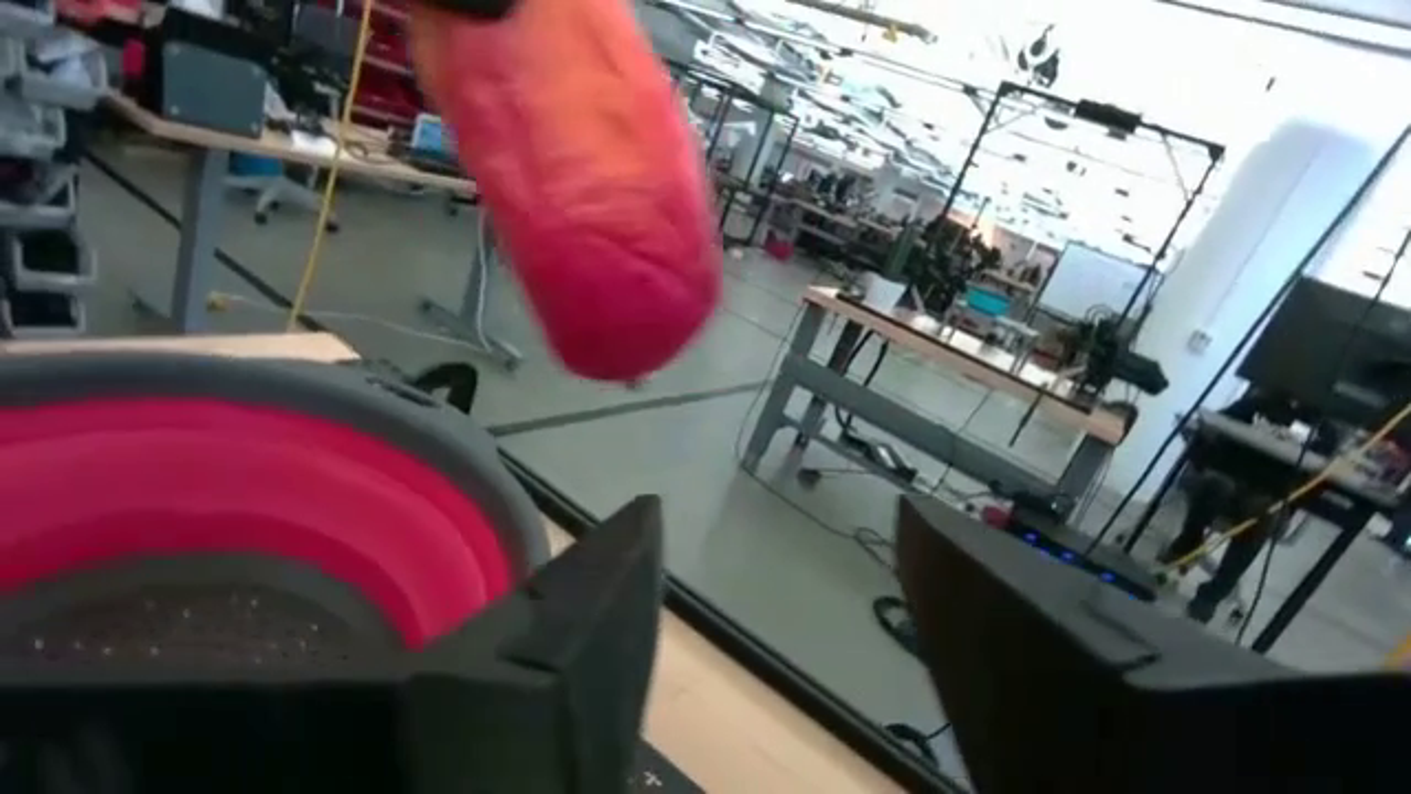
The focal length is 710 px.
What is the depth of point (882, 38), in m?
4.56
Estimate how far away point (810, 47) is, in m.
4.80
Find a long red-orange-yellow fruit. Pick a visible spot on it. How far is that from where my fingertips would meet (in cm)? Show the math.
Where the fingertips would meet: at (778, 521), depth ≈ 10.9 cm
Long red-orange-yellow fruit: at (545, 84), depth ≈ 15.4 cm
Forward = object depth − fingertip depth = 15.4 − 10.9 = 4.5 cm
Right of the fingertips ≈ -4.6 cm
Down from the fingertips ≈ -8.7 cm
Straight-line distance = √(forward² + right² + down²) = √(4.5² + (-4.6)² + (-8.7)²) = 10.8 cm
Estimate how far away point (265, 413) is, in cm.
28.3
